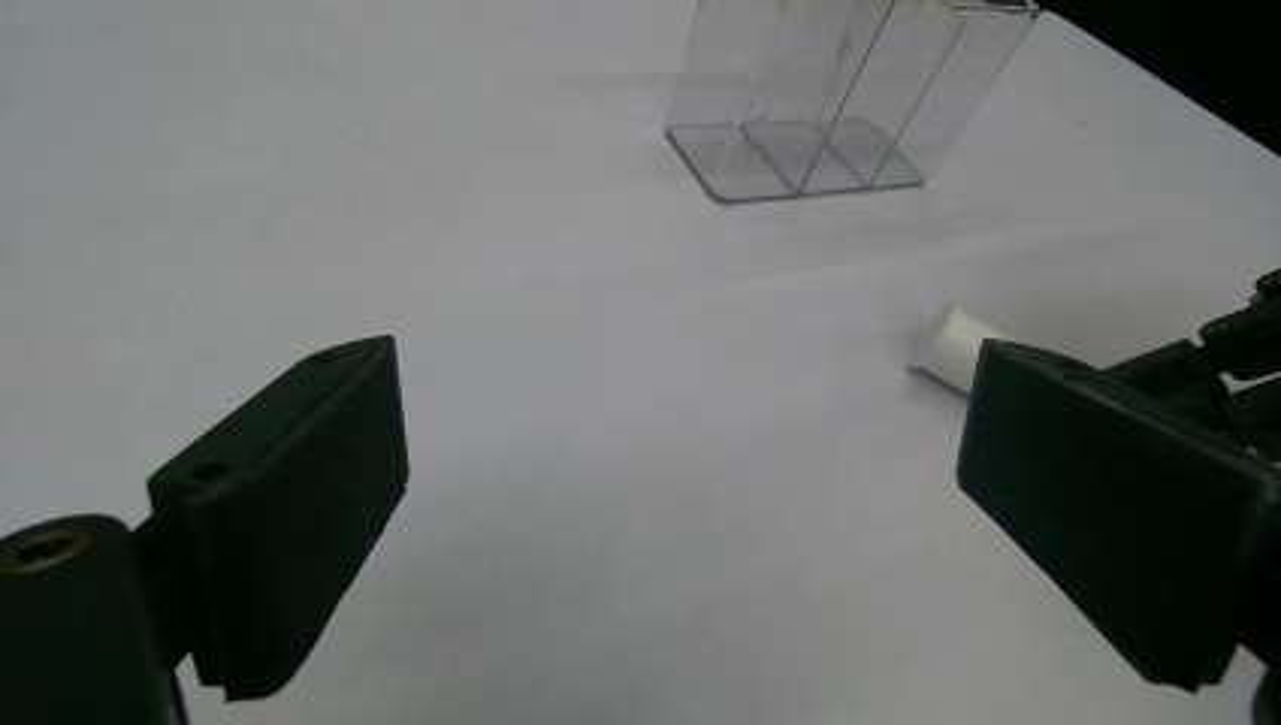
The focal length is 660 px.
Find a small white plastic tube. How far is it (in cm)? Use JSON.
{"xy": [944, 351], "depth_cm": 22.8}
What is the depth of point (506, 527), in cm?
17.2
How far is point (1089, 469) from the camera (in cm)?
7.8
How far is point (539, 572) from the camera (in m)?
0.166
